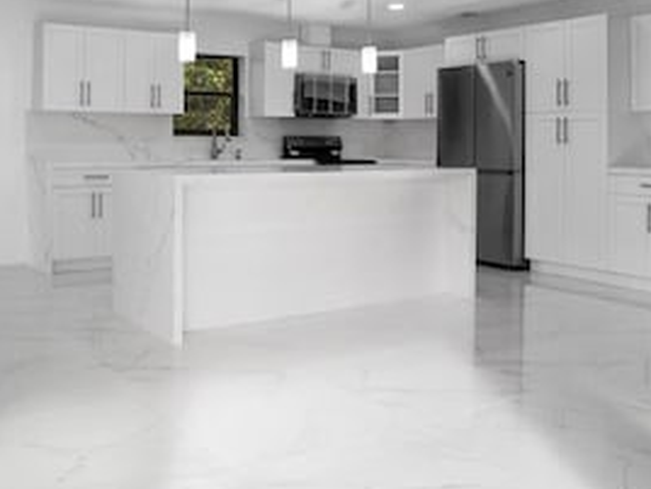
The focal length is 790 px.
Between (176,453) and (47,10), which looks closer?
(176,453)

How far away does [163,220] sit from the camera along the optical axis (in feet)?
14.5

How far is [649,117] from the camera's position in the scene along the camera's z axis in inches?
272

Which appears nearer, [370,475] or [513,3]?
[370,475]

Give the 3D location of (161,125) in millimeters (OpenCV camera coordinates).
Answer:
(-1614, -1167, 7560)

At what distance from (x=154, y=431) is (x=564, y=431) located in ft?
5.25

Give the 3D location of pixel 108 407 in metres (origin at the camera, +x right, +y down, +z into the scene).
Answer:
(-0.94, 0.69, 3.39)

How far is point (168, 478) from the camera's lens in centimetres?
273

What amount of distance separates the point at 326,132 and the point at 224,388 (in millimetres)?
5512

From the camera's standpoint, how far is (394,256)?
5.79 m

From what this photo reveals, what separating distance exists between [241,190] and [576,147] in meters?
3.27

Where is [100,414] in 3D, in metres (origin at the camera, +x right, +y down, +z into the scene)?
(-0.94, 0.70, 3.30)

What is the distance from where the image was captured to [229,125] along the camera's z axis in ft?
26.6

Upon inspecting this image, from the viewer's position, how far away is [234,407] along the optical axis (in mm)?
3470

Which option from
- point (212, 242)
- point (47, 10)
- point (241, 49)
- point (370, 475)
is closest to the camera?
point (370, 475)

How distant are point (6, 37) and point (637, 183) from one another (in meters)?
5.37

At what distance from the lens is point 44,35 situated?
6513mm

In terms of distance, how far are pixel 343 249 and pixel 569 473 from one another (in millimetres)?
2720

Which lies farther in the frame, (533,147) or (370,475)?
(533,147)

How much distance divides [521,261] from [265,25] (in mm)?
3463

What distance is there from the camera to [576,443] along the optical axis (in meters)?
3.24

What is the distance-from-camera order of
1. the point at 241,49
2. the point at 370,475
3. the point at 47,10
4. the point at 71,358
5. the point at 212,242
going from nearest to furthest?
the point at 370,475, the point at 71,358, the point at 212,242, the point at 47,10, the point at 241,49

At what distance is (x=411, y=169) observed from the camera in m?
5.72
